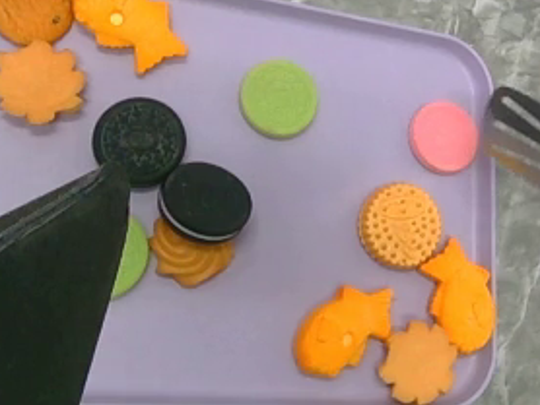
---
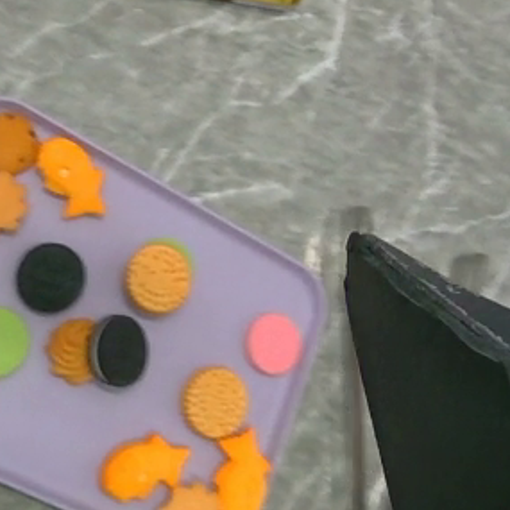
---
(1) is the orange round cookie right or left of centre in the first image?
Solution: Right
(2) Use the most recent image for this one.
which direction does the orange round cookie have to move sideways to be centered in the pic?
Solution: Right
